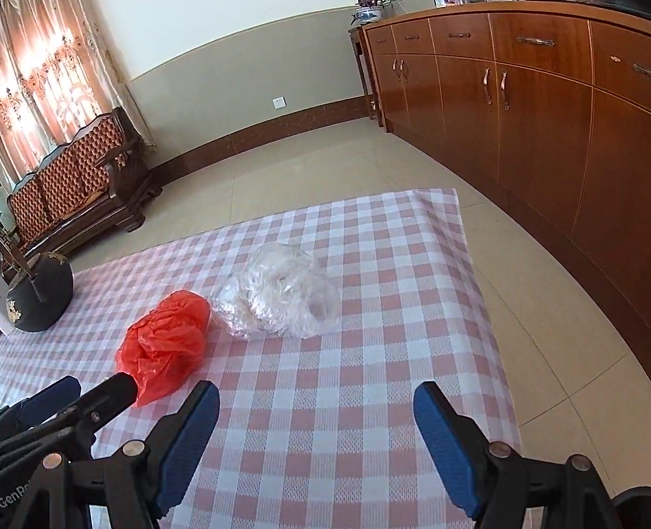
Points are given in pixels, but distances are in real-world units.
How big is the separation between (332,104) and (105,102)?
6.139ft

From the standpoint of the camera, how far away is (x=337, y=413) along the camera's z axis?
169mm

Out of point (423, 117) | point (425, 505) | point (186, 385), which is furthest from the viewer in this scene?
point (423, 117)

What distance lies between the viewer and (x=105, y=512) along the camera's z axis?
5.08 inches

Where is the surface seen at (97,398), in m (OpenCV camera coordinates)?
(-0.110, 0.061, 0.110)

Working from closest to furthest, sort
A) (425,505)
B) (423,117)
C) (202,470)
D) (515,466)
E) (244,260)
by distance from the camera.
(515,466) → (425,505) → (202,470) → (244,260) → (423,117)

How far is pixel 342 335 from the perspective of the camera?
0.214 m

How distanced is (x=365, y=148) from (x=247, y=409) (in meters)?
1.834

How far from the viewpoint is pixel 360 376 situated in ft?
0.606

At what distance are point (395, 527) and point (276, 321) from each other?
0.152 meters

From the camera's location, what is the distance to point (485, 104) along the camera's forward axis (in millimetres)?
885

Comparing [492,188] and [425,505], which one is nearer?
[425,505]

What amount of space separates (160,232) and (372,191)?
47.39 inches

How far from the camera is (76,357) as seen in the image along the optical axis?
0.275 meters

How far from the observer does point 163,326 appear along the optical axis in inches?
7.79

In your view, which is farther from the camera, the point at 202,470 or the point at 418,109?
the point at 418,109

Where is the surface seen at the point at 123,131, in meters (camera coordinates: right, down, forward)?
(-1.538, -1.092, 1.894)

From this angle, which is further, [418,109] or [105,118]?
[105,118]

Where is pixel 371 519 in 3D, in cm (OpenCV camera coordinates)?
(2.5, 12.5, 11.5)

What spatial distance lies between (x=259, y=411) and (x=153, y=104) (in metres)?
2.629

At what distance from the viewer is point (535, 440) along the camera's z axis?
1.480ft

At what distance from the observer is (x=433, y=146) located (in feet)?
4.673

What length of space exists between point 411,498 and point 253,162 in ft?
7.328
